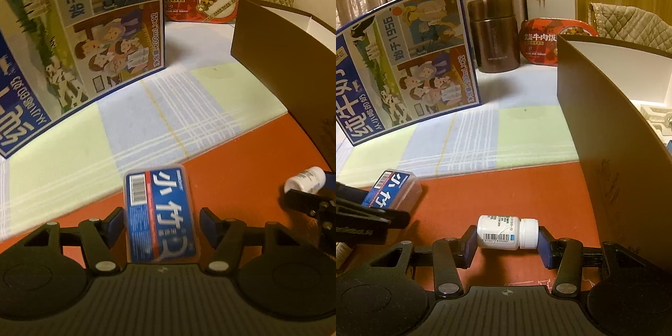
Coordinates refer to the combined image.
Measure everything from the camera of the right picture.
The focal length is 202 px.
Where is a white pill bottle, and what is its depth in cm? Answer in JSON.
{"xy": [507, 233], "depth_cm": 12.9}
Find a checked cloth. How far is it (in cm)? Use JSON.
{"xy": [459, 141], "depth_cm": 27.4}
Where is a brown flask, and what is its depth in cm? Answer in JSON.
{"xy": [496, 37], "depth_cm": 36.6}
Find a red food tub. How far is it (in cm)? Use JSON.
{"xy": [542, 42], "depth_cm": 40.0}
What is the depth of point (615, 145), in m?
0.121
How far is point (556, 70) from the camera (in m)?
0.418
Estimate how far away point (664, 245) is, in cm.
6.8
